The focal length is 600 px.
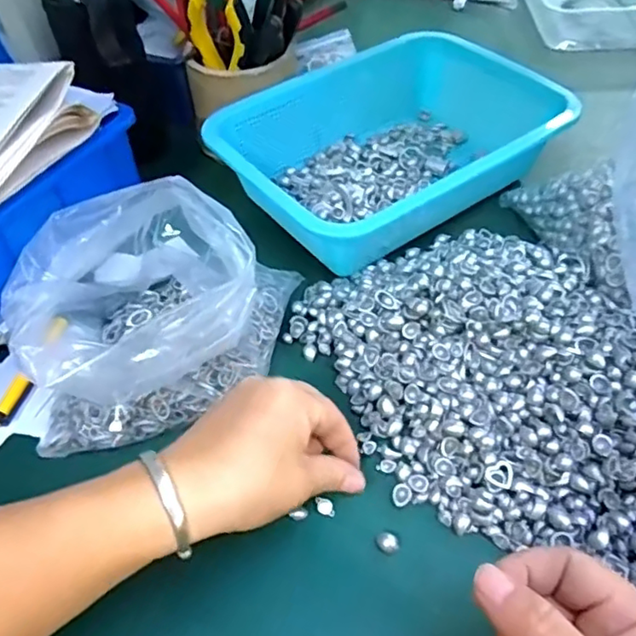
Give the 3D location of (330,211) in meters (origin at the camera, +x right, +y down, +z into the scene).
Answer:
(0.010, -0.088, 0.496)

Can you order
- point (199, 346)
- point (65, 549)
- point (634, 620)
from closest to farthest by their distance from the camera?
point (634, 620) → point (65, 549) → point (199, 346)

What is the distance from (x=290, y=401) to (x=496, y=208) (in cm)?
30.4

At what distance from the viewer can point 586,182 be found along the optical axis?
0.44 metres

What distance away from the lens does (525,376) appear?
0.36m

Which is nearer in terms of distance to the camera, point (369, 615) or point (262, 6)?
point (369, 615)

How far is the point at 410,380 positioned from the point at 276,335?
10.1cm

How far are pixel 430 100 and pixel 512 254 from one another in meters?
0.24

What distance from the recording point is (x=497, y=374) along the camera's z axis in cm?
36.2

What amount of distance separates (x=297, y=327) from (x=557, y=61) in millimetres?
490

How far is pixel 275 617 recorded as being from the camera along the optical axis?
0.30 m

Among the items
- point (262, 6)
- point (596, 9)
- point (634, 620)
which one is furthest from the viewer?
point (596, 9)

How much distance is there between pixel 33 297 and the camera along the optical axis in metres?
0.38

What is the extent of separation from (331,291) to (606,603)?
0.856 feet

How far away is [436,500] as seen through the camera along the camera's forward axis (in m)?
0.34

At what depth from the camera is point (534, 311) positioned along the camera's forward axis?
37.1 cm

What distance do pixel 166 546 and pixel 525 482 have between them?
0.19 meters

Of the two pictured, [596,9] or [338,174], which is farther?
[596,9]

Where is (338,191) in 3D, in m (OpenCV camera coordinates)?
(0.018, -0.108, 0.512)

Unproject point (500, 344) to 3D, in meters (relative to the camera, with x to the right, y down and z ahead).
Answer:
(0.112, 0.016, 0.369)

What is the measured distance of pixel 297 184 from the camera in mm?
523

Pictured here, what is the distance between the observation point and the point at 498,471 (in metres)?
0.34

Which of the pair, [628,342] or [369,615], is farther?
[628,342]
